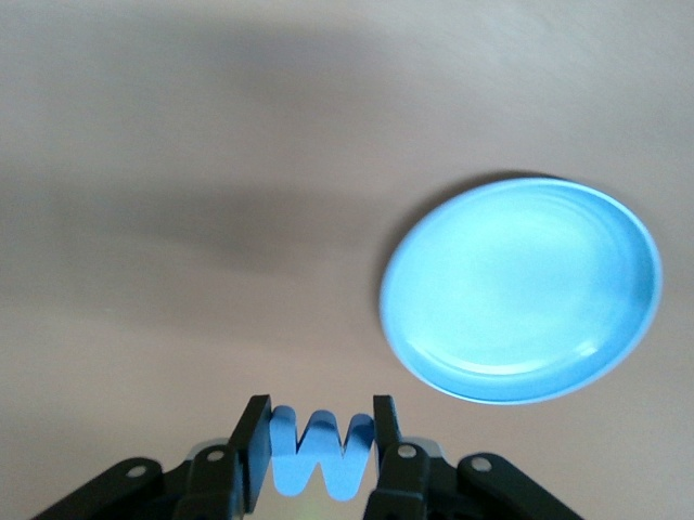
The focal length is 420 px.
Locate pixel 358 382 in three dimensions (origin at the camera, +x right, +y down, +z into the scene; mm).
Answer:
(8, 112, 388)

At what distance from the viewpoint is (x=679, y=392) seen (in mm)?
365

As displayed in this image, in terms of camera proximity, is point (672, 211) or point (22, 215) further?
point (22, 215)

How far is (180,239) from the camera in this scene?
0.33 meters

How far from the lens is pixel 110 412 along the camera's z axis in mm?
434

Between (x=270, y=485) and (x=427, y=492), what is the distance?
0.43 m

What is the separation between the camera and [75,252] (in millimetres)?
345

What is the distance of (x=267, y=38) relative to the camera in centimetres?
26.2

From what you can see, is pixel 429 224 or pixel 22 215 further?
pixel 22 215

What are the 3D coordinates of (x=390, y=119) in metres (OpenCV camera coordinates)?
(0.028, -0.094, 0.278)

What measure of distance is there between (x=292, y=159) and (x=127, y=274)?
0.18 m

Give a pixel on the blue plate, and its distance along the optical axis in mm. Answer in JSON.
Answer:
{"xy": [521, 291], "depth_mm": 323}

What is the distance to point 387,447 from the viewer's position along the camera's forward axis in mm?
120

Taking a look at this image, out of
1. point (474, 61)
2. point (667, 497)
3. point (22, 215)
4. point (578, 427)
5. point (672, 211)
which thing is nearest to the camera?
point (474, 61)

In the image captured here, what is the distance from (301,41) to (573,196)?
203 millimetres

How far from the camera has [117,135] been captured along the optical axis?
0.976ft

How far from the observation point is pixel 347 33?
0.843 ft

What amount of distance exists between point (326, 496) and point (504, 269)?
1.101ft
